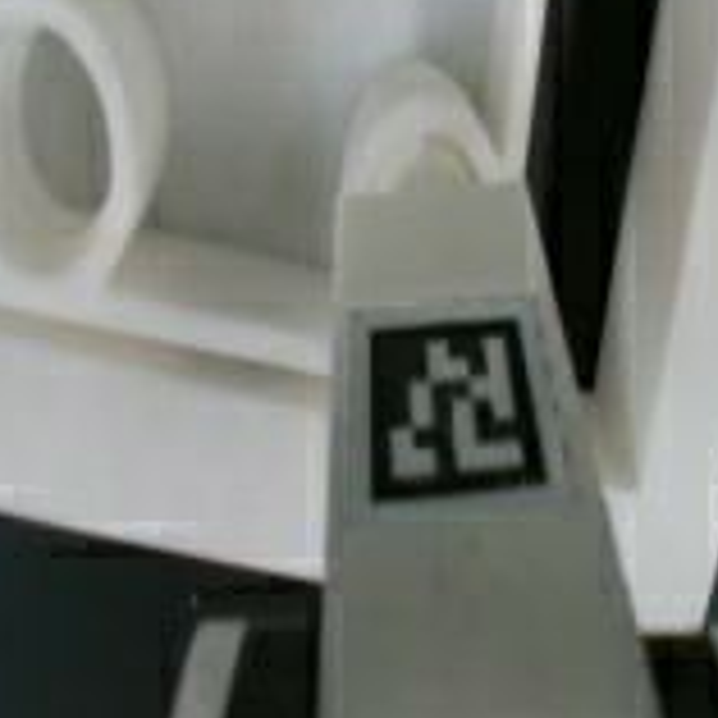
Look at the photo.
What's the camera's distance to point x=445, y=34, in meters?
0.147 meters.
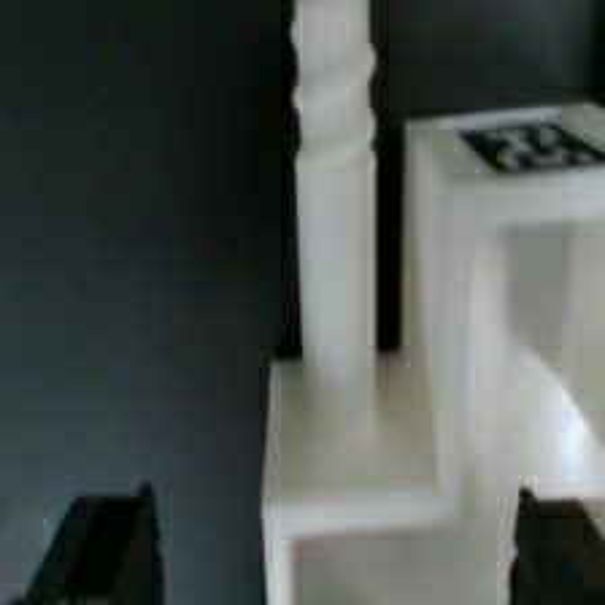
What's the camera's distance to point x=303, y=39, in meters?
0.073 meters.
